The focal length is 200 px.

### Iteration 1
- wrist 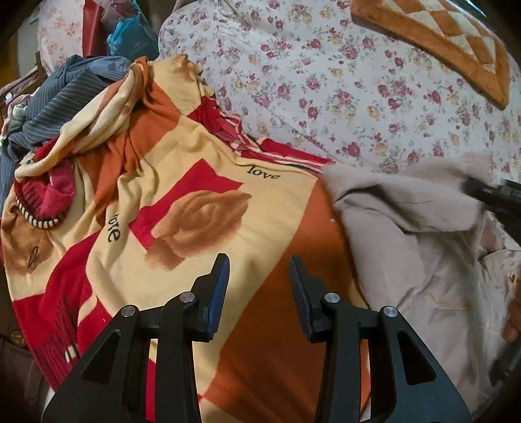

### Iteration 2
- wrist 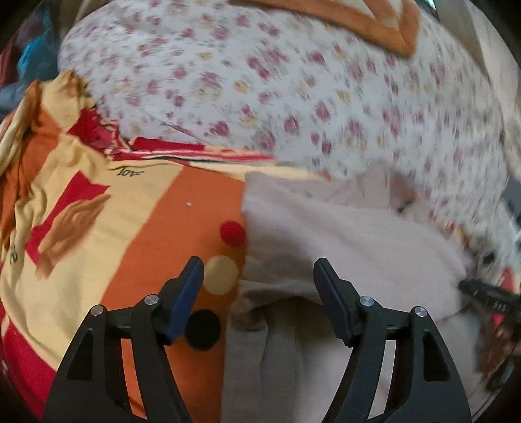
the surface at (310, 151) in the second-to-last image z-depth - 33.7 cm
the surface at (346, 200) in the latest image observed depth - 25.8 cm
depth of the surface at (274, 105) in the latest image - 28.6 cm
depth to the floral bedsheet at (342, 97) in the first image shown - 28.4 cm
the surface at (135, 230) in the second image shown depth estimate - 17.2 cm
